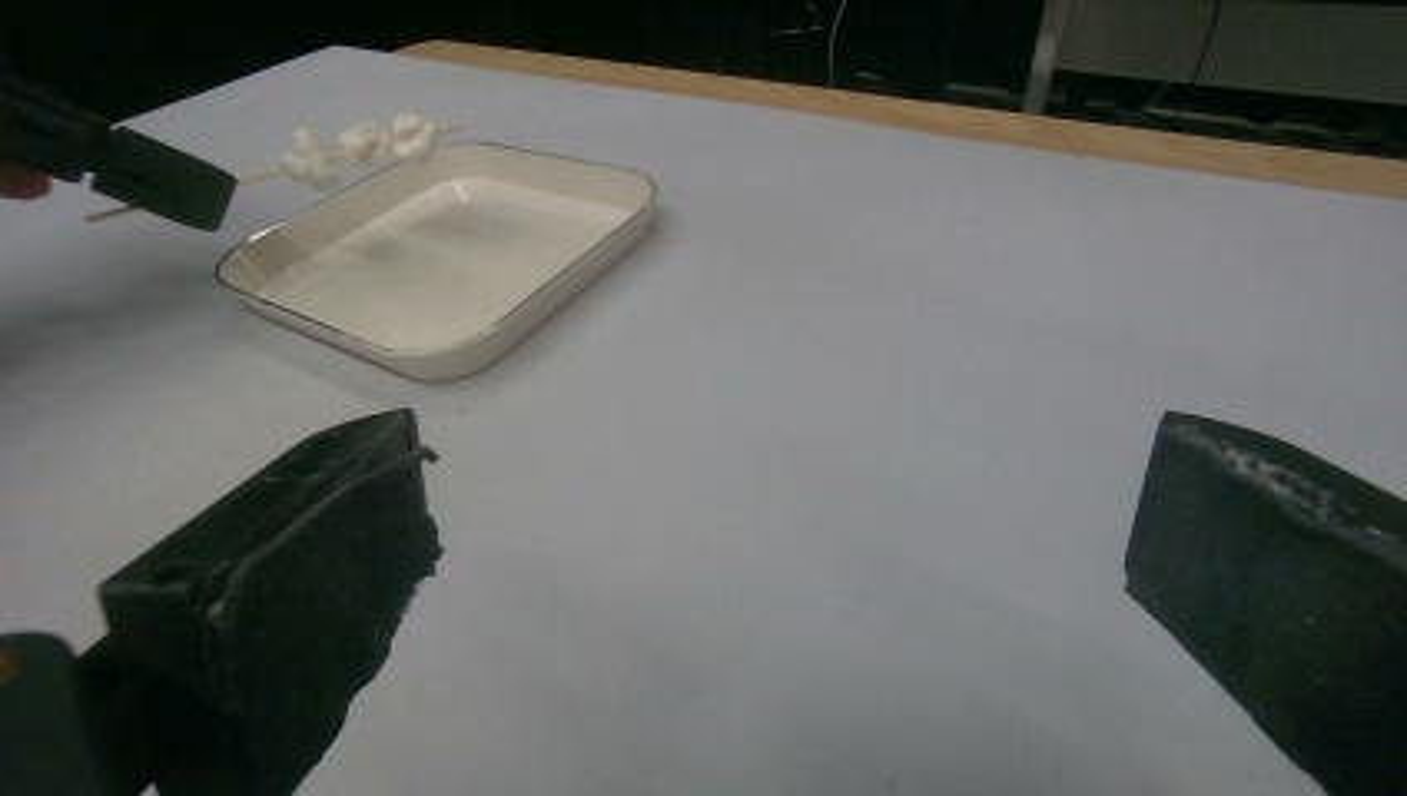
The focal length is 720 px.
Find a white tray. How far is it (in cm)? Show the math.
Position in the image: (423, 266)
Endpoints: (307, 331), (625, 172)
Apparent span = √((625 − 307)² + (331 − 172)²) = 356 px
Real span ≈ 15.5 cm
Distance = focal length × real span / apparent span = 720 × 15.5 / 356 = 31.3 cm
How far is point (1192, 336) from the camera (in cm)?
24.9
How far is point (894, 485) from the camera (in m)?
0.209
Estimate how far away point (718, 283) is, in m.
0.295
